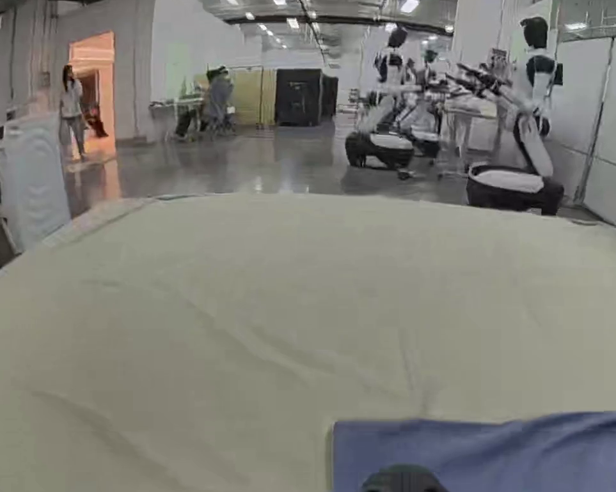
Taking the surface at (x=109, y=303) as the reference, how far behind it is the surface at (x=135, y=260) in depth?
[a] 0.21 meters
[b] 0.14 meters
-> b
Give me the range from the camera to the surface at (x=144, y=212).
[a] 2.05 meters
[b] 0.20 meters
[c] 0.94 meters
[d] 0.43 meters
-> c
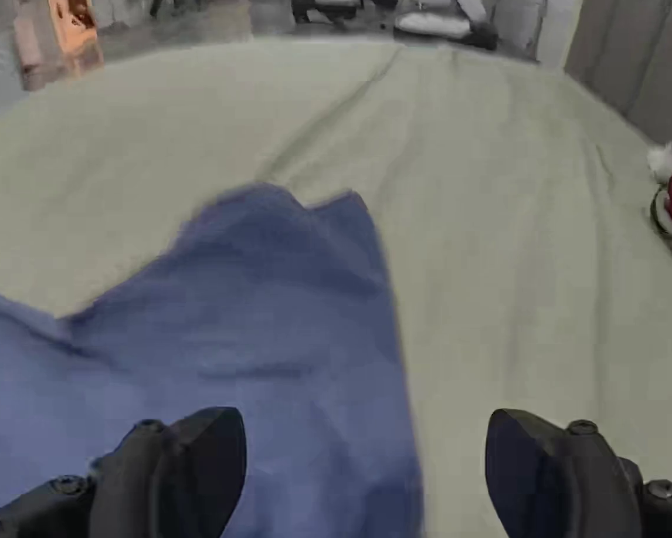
Give me the range from the camera to the surface at (x=447, y=344).
[a] 0.08 meters
[b] 0.05 meters
[c] 0.19 meters
[d] 0.12 meters
-> c
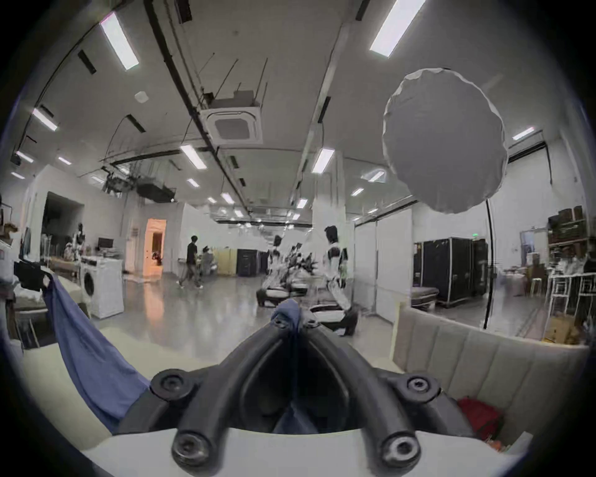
Give me the range from the camera to the surface at (x=254, y=309).
[a] 0.47 meters
[b] 1.75 meters
[c] 0.91 meters
[d] 3.37 meters
-> d
